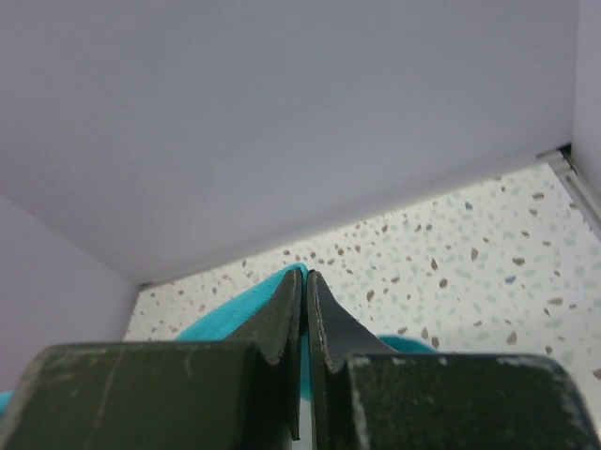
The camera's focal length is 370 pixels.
Which is nearer to us in this shot, the surface at (562, 354) or the surface at (565, 89)?
The surface at (562, 354).
Is the surface at (34, 96) set back farther from the camera than the surface at (142, 25)? Yes or no?
yes
Tell me the distance from the camera to the surface at (306, 68).
It's about 24.4 in away.
The surface at (442, 77) closer than the surface at (313, 319)? Yes or no?
no
how far between the surface at (34, 96) and the surface at (306, 68)
Roughly 19.5 in.
